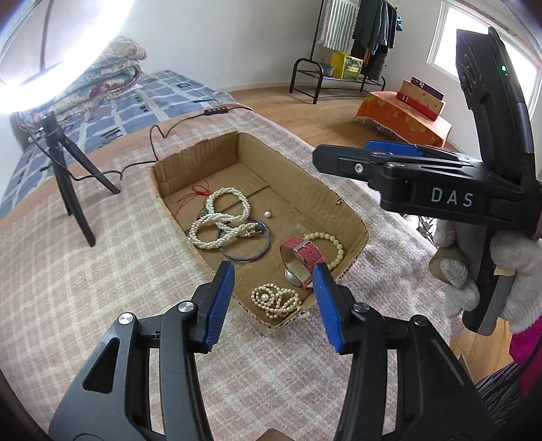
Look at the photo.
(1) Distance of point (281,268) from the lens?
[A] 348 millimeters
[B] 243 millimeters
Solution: [B]
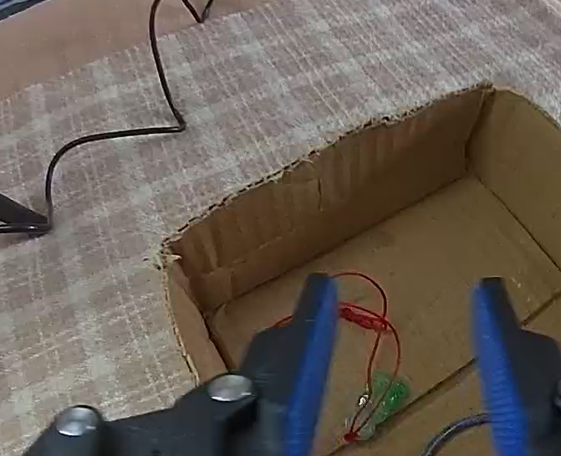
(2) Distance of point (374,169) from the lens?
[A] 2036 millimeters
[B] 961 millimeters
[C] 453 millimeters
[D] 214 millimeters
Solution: [D]
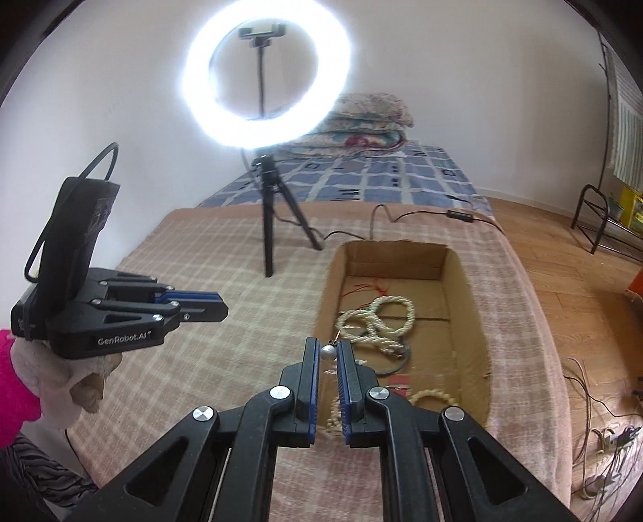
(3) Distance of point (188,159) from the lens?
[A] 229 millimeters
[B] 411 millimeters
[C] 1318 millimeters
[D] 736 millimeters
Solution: [D]
